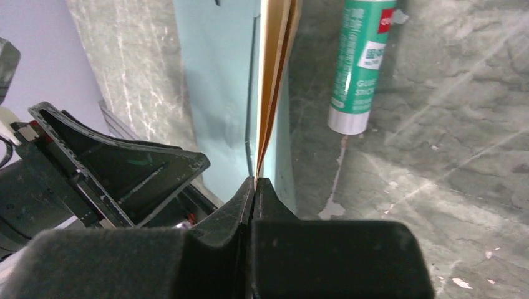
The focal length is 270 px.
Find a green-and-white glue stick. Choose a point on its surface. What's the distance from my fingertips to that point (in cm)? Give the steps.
Where the fingertips would meet: pixel (258, 182), depth ≈ 14.9 cm
Green-and-white glue stick: pixel (366, 23), depth ≈ 10.5 cm
Forward = object depth - fingertip depth = 10.5 - 14.9 = -4.4 cm
Right of the fingertips ≈ 4.4 cm
Down from the fingertips ≈ -6.8 cm
Distance = √(forward² + right² + down²) = √((-4.4)² + 4.4² + (-6.8)²) = 9.2 cm
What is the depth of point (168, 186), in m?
0.216
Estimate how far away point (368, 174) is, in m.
0.158
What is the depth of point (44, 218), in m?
0.193
